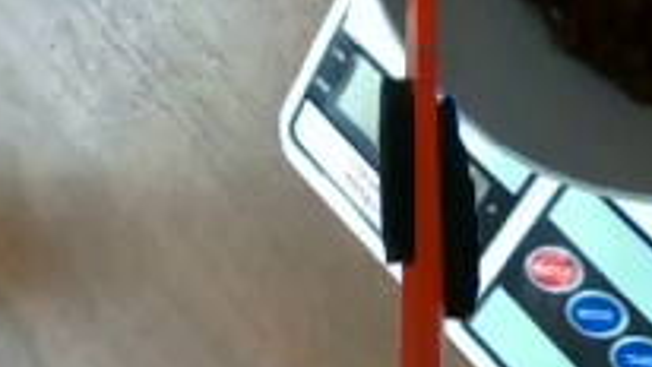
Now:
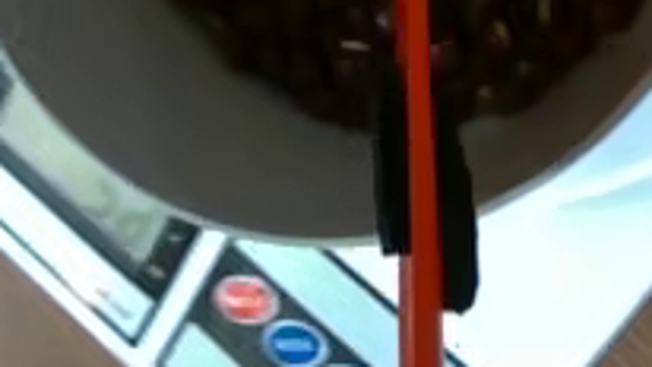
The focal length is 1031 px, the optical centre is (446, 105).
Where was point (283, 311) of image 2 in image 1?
[588, 282]
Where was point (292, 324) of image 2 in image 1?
[596, 294]
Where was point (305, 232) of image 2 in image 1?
out of view
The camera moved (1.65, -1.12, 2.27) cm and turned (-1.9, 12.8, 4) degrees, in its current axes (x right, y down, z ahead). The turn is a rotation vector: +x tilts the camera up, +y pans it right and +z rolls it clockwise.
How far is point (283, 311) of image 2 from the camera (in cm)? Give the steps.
Same point in image 1: (588, 282)
Lens distortion: small
Corrected for the turn = (588, 282) rotated by (1.9, -12.8, -4) degrees = (367, 244)
Shift in x = 367 − 283 = 84 px
Pixels from centre = 367 − 446 = -79 px
Depth = (focal length × move right − pixels from centre × move ahead) ÷ shift = (1031 × 1.65 − (-79) × 2.27) ÷ 84 = (1701.15 − (-179.33)) ÷ 84 = 1880.48 ÷ 84 = 22.4 cm
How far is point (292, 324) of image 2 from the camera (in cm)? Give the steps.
Same point in image 1: (596, 294)
Lens distortion: small
Corrected for the turn = (596, 294) rotated by (1.9, -12.8, -4) degrees = (376, 255)
Shift in x = 376 − 292 = 84 px
Pixels from centre = 376 − 446 = -70 px
Depth = (focal length × move right − pixels from centre × move ahead) ÷ shift = (1031 × 1.65 − (-70) × 2.27) ÷ 84 = (1701.15 − (-158.9)) ÷ 84 = 1860.05 ÷ 84 = 22.1 cm
